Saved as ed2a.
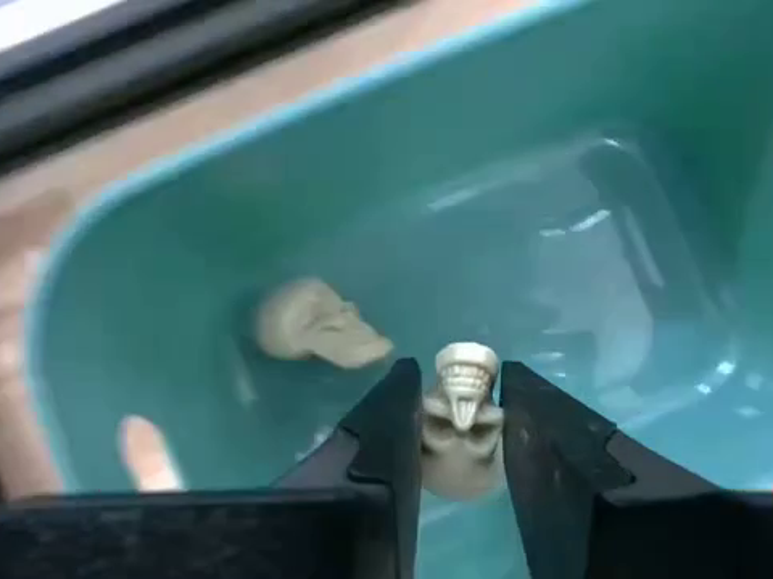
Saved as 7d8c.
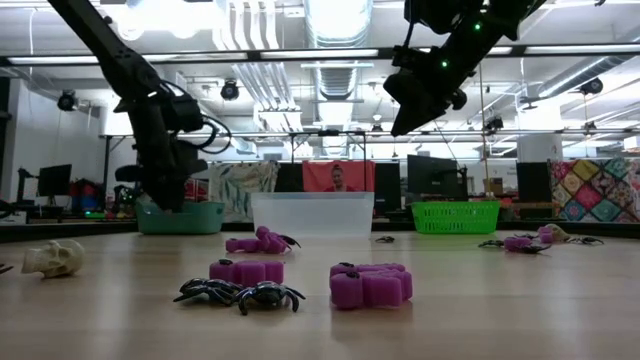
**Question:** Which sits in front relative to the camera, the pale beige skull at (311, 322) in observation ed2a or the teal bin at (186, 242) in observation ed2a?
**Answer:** the teal bin

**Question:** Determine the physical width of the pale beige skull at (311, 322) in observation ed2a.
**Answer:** 0.7 in

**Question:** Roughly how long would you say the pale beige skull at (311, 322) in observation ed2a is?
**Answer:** 1.2 in

